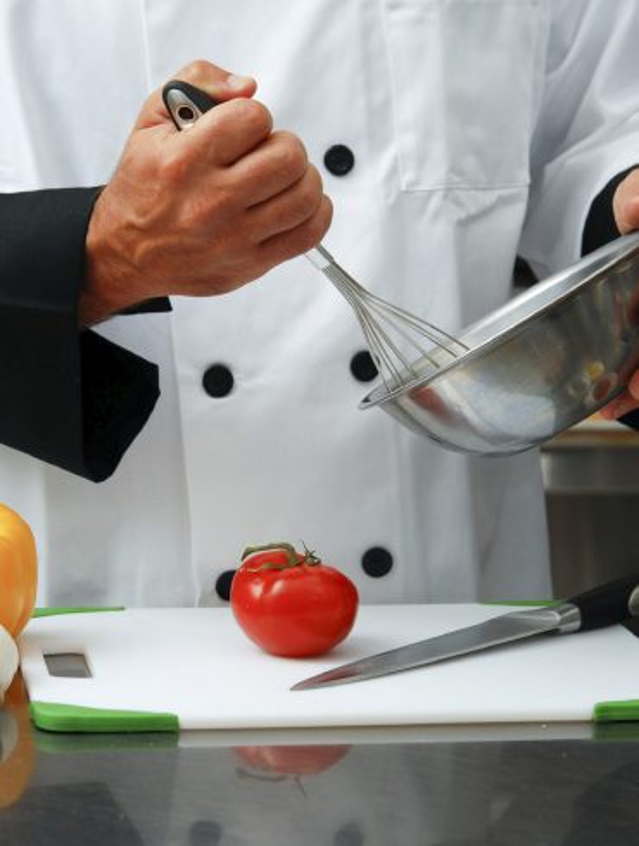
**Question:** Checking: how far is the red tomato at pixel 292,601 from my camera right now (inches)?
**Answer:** 56.0 in

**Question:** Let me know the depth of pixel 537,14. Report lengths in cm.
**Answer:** 168.6 cm

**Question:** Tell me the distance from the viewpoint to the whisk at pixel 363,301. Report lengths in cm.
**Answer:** 149.9 cm

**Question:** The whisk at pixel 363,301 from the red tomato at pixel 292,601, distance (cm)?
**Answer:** 19.1 cm

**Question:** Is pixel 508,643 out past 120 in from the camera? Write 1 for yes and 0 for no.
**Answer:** 0

